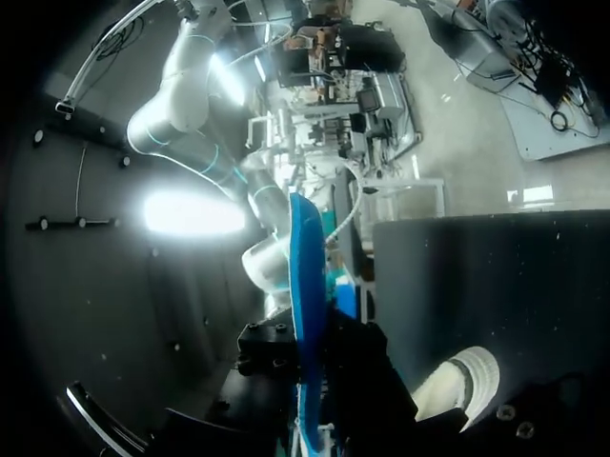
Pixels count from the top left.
[request] How much more distant than the point at (x=354, y=226) is the point at (x=196, y=284) in feet? Number only.
[reply] 6.3
[request] How much more distant than the point at (x=272, y=248) is the point at (x=241, y=109) in feet? Number only.
[reply] 13.8
[request] How much more distant than the point at (x=315, y=118) is the point at (x=251, y=72) in feet? Number only.
[reply] 7.9
[request] Tell me the distance from the viewpoint to the point at (x=233, y=85). Measure in feet. Number only.
[reply] 11.5
[request] I want to know how far the point at (x=251, y=72) is from the point at (x=196, y=284). Measure in feet. Number only.
[reply] 18.7
